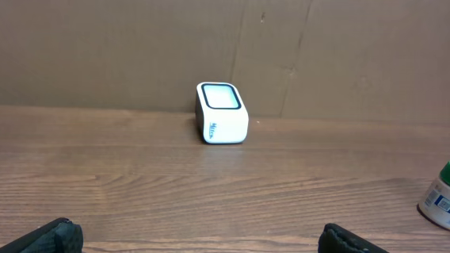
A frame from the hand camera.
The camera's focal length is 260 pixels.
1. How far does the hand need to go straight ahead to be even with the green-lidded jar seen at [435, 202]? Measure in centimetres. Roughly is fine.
22
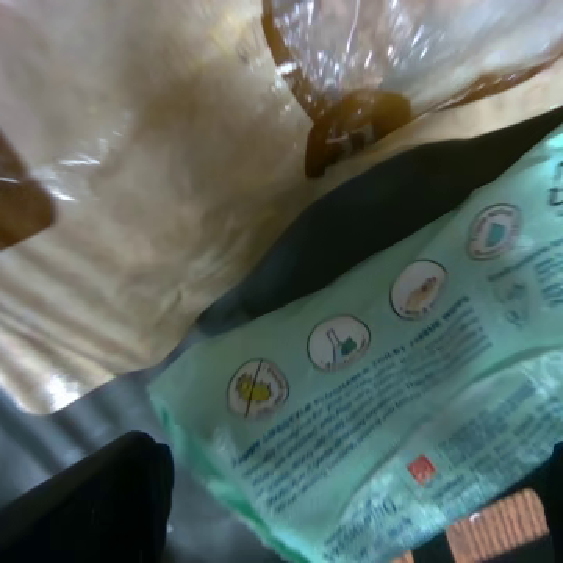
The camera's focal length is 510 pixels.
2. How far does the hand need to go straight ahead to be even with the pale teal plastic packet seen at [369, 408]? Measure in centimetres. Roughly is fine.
2
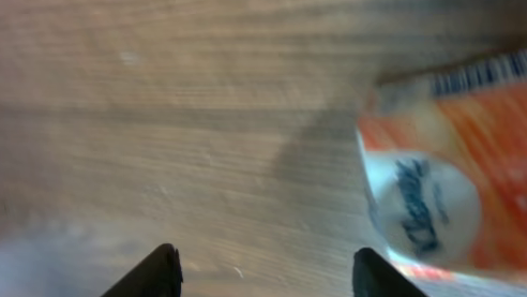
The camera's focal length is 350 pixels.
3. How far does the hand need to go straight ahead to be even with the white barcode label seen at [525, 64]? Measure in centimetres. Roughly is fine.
1
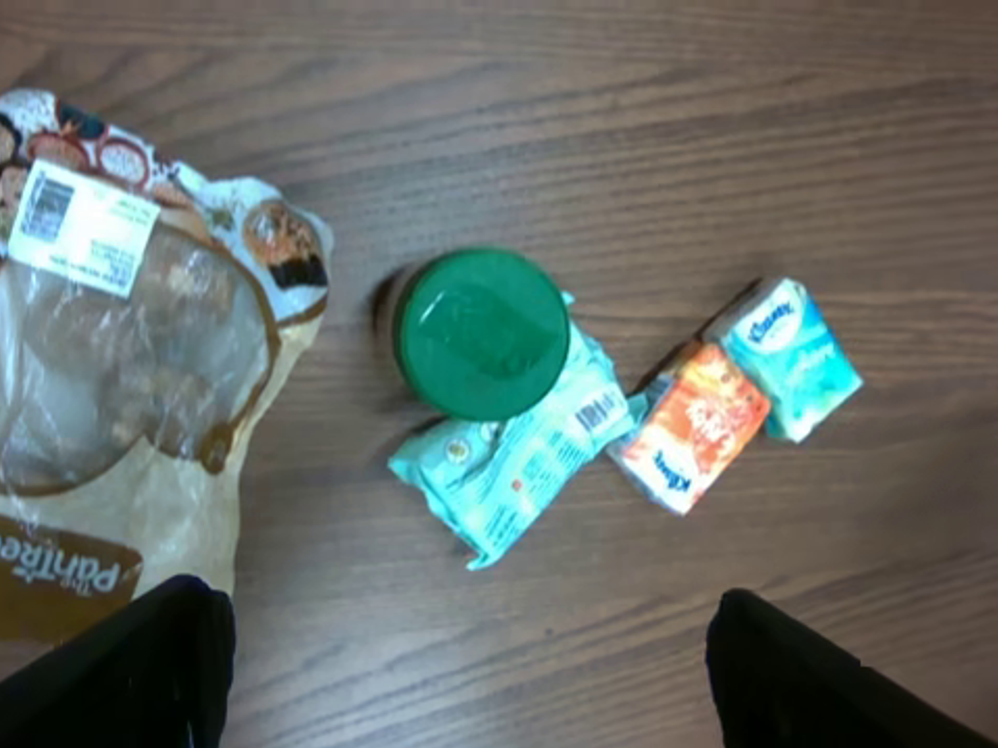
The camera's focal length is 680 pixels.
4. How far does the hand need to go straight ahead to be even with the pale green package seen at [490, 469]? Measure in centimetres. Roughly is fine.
19
